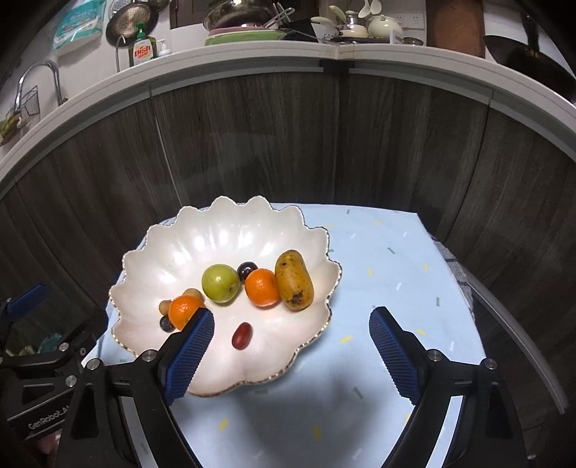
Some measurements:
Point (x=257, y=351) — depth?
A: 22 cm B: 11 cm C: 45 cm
A
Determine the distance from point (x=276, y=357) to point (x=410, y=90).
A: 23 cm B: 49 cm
B
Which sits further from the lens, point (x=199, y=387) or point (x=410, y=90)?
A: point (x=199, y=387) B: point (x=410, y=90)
B
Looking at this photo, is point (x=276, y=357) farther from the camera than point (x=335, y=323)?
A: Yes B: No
B
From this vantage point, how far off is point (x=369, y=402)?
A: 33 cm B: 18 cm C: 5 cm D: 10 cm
B
